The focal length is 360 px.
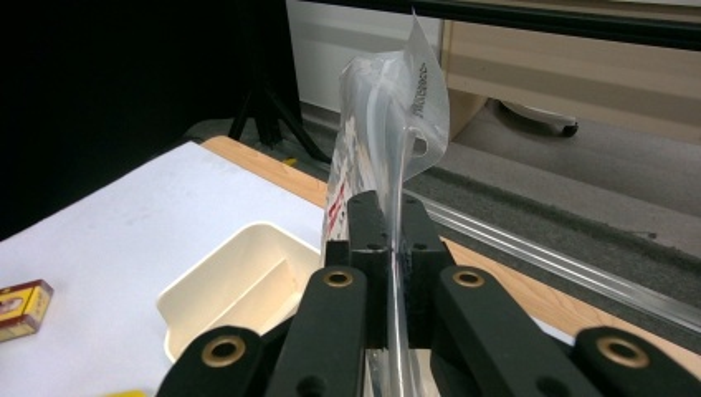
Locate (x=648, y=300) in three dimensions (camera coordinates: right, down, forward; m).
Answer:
(0.851, 0.290, 1.013)

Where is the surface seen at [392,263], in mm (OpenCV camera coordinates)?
(10, 15, 83)

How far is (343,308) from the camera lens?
0.062 m

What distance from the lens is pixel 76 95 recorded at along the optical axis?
1253 millimetres

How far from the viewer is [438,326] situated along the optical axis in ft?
0.236

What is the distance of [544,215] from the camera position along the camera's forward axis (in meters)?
1.296

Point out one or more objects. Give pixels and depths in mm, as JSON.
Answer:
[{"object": "tray", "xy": [224, 282], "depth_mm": 360}]

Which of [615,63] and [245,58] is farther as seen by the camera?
[245,58]

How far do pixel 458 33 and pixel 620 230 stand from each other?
0.876 meters

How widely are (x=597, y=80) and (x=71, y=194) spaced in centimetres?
189.9

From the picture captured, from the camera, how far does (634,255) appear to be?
1144 mm

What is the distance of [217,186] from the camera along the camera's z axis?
0.565 m

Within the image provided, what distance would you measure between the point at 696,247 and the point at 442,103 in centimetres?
149.5

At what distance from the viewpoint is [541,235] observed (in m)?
1.237

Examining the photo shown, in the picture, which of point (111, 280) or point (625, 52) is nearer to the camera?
point (111, 280)

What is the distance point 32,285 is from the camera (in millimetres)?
414

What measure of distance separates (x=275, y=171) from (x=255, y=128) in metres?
1.321

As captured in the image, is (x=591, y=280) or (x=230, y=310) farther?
(x=591, y=280)
